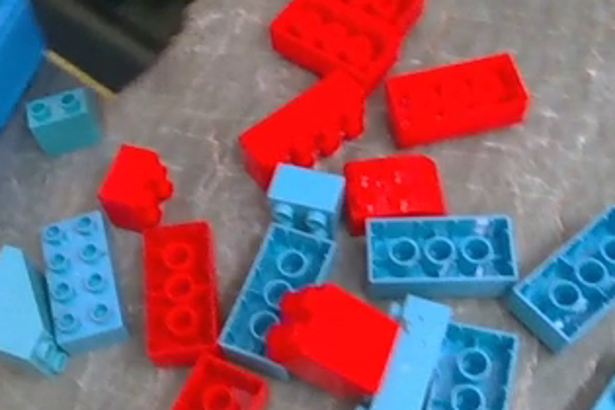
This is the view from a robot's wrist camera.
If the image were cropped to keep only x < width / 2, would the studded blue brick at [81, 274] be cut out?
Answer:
No
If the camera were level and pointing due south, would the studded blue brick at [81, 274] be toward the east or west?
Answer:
East
